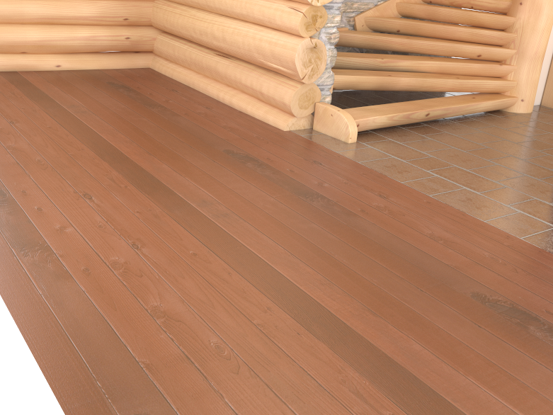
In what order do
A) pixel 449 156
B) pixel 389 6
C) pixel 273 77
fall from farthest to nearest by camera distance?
pixel 389 6 > pixel 273 77 > pixel 449 156

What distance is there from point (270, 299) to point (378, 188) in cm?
192

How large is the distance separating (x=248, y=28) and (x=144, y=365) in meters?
4.53

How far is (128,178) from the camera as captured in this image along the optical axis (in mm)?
4553

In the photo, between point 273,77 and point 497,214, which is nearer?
point 497,214

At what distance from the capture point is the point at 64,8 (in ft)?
24.5

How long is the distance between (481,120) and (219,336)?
5.32m

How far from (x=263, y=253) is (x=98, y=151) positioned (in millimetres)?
2060

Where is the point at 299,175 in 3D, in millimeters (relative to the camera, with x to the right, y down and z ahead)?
(178, -252, 4920)

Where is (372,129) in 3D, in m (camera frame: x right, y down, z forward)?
(0.96, -0.78, 6.25)

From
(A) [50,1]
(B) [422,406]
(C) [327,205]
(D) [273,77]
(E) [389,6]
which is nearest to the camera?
(B) [422,406]

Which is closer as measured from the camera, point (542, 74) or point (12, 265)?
point (12, 265)

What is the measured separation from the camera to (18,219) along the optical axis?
3.77 meters

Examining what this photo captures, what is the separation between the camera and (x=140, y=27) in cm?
812

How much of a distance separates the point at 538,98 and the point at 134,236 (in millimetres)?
6510

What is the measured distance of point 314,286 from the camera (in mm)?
3320

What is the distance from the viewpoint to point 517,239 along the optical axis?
13.5 ft

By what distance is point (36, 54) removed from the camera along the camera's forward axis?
7540 millimetres

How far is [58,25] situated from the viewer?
756 centimetres

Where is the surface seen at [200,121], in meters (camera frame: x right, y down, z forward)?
(-0.74, -0.83, 6.11)

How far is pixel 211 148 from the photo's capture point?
536 cm

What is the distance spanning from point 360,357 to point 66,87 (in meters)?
5.29

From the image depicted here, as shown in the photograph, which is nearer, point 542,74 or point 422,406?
point 422,406
